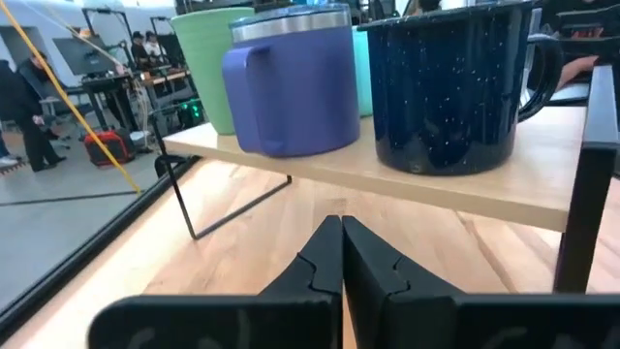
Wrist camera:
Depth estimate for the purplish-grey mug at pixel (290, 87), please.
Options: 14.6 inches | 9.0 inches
9.0 inches
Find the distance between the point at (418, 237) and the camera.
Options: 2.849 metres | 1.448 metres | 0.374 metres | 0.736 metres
0.374 metres
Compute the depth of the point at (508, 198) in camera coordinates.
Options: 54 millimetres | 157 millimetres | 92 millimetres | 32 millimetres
157 millimetres
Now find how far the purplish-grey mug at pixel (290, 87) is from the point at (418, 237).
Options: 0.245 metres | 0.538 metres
0.245 metres
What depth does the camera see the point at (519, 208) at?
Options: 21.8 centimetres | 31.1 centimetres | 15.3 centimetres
15.3 centimetres
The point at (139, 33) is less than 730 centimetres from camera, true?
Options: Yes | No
Yes
